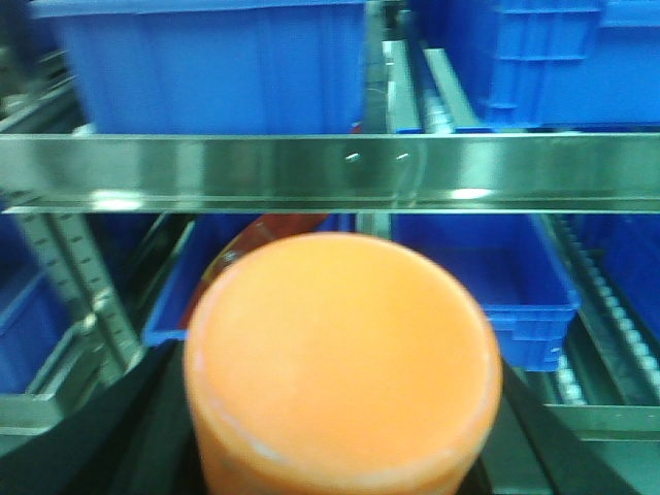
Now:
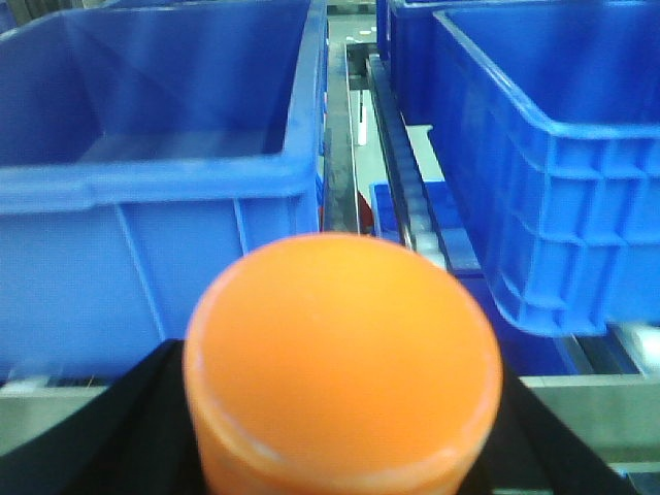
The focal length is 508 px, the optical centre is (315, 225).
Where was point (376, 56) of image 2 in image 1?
[406, 11]
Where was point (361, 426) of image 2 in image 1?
moved
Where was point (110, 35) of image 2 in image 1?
out of view
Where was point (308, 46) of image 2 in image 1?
out of view
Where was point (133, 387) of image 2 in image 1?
on the gripper
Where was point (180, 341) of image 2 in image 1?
on the gripper
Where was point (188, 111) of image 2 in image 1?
hidden
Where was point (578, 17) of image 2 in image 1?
out of view
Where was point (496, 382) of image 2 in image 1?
on the gripper
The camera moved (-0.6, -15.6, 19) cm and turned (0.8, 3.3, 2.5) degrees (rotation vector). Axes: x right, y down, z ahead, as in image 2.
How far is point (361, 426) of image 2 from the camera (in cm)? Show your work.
In image 1: it moved, so can't triangulate
Depth: about 6.6 cm
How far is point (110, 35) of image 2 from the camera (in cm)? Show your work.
In image 1: out of view, so can't triangulate
Depth: about 63.7 cm
